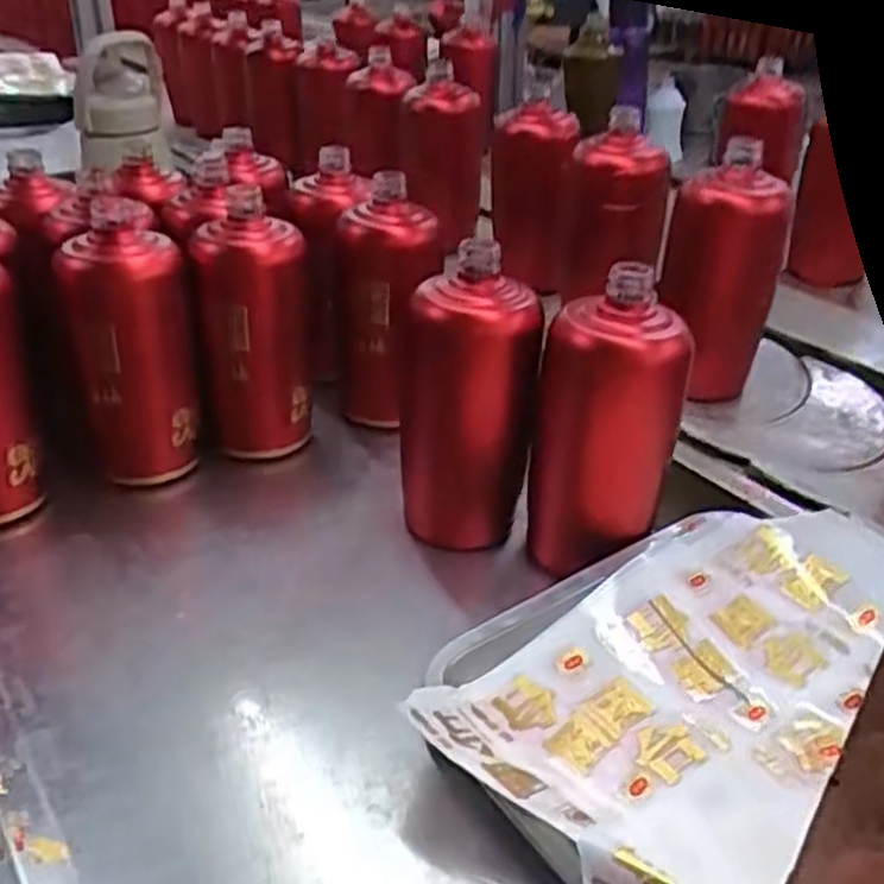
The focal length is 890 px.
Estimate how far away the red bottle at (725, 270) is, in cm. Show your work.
Opposite edges: (752, 139), (690, 401)
Physical size ≈ 20.5 cm
Apparent size = √((752 − 690)² + (401 − 139)²) = 269 px
Distance from the camera = focal length × physical size / apparent size = 890 × 20.5 / 269 = 67.8 cm
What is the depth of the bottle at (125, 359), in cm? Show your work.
Opposite edges: (101, 196), (164, 483)
Physical size ≈ 20.0 cm
Apparent size = √((164 − 101)² + (483 − 196)²) = 294 px
Distance from the camera = focal length × physical size / apparent size = 890 × 20.0 / 294 = 60.5 cm
